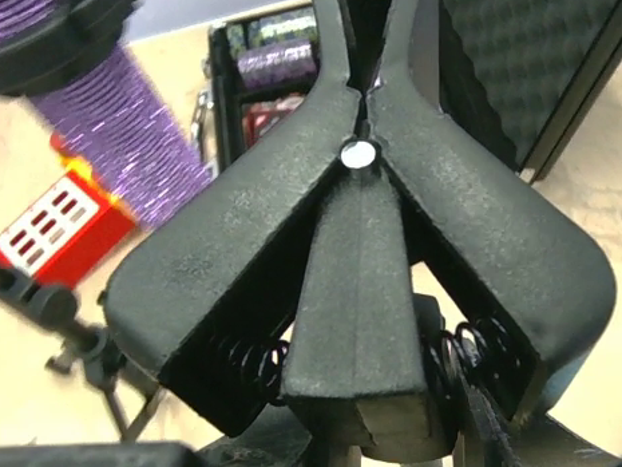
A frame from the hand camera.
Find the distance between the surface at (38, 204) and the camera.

51.4 centimeters.

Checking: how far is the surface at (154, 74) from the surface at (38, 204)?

21.0 centimeters.

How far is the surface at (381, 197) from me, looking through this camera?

8.3 centimeters.

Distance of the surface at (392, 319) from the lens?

7.0 centimeters.

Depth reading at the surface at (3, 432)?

44.2 centimeters.

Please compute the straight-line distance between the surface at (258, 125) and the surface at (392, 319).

48.5 centimeters.

